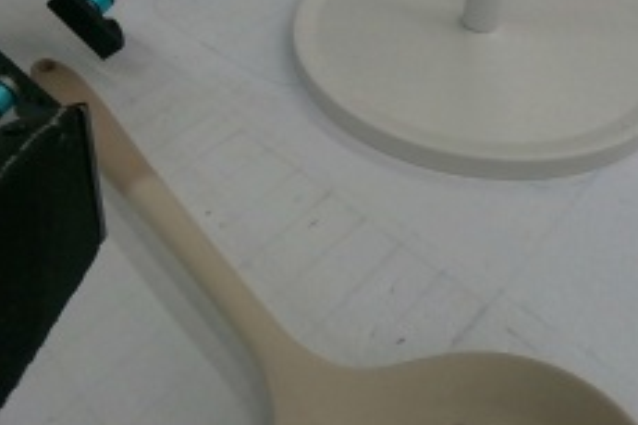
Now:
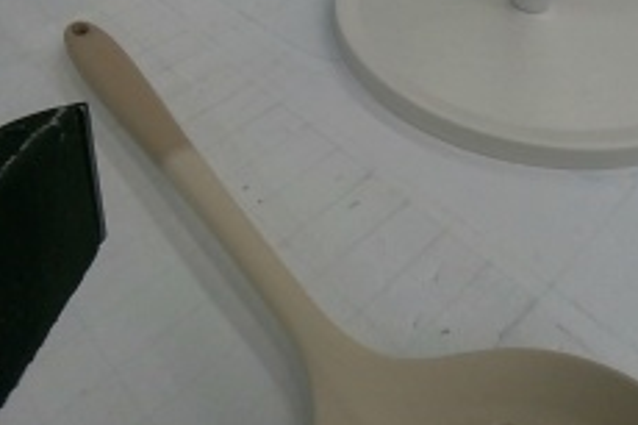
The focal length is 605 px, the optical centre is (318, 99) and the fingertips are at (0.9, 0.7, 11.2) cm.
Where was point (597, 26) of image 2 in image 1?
[542, 42]
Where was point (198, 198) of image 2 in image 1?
[162, 225]
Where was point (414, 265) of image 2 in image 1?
[371, 278]
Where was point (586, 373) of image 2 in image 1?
[534, 373]
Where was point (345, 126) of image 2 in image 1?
[304, 149]
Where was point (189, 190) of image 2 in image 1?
[153, 218]
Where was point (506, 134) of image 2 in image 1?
[456, 149]
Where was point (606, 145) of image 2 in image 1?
[551, 155]
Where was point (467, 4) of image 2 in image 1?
[419, 26]
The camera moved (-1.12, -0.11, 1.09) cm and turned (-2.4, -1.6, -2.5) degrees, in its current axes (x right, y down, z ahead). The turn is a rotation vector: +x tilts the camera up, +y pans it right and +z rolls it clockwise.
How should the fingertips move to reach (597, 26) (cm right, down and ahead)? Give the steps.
Same point in image 1: (542, 42)
Lens distortion: small
Without the rotation = (542, 42) rotated by (2.4, 1.6, 2.5) degrees = (565, 26)
Disparity in x = 565 - 597 = -32 px
Pixels from centre = 565 - 318 = 247 px
Depth = (focal length · move right - pixels from centre · move ahead) / disparity = (605 · (-1.12) - 247 · 1.09) / (-32) = (-677.6 - 269.23) / (-32) = -946.83 / (-32) = 29.6 cm
Right of the camera = (x - centre x) · depth / focal length = (597 - 318) · 29.6 / 605 = 13.7 cm
Down from the camera = (y - centre y) · depth / focal length = (26 - 99) · 29.6 / 605 = -3.6 cm
From the fingertips = (right, down, depth) - fingertips = (13.7, -3.6, 29.6) - (0.9, 0.7, 11.2) = (12.8, -4.3, 18.4) cm
Between the fingers? no
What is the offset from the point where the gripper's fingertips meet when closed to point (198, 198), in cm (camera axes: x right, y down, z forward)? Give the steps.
Same point in image 1: (162, 225)
Lens distortion: small
Without the rotation = (162, 225) rotated by (2.4, 1.6, 2.5) degrees = (176, 192)
Disparity in x = 176 - 198 = -22 px
Pixels from centre = 176 - 318 = -142 px
Depth = (focal length · move right - pixels from centre · move ahead) / disparity = (605 · (-1.12) - (-142) · 1.09) / (-22) = (-677.6 - (-154.78)) / (-22) = -522.82 / (-22) = 23.8 cm
Right of the camera = (x - centre x) · depth / focal length = (198 - 318) · 23.8 / 605 = -4.7 cm
Down from the camera = (y - centre y) · depth / focal length = (198 - 99) · 23.8 / 605 = 3.9 cm
From the fingertips = (right, down, depth) - fingertips = (-4.7, 3.9, 23.8) - (0.9, 0.7, 11.2) = (-5.6, 3.2, 12.6) cm
Between the fingers? no
